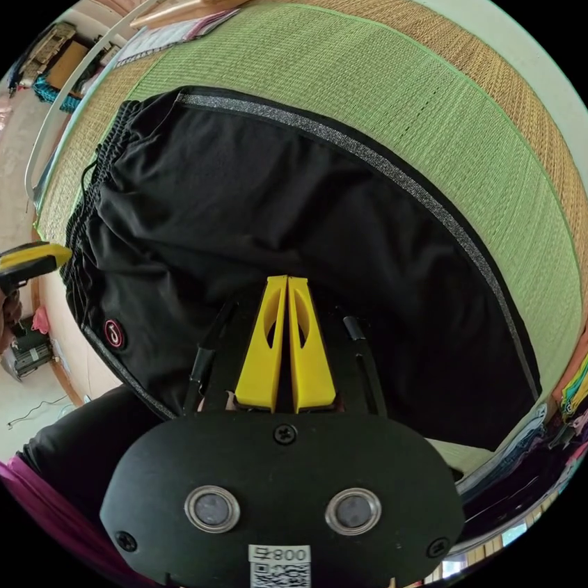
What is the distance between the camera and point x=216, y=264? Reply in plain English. 18.3 cm or so.
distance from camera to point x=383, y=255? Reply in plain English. Looks like 16.9 cm.
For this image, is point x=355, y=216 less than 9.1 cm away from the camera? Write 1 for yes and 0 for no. 0
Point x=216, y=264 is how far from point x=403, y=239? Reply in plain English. ~18.4 cm
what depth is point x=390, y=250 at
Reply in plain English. Its depth is about 16.8 cm.
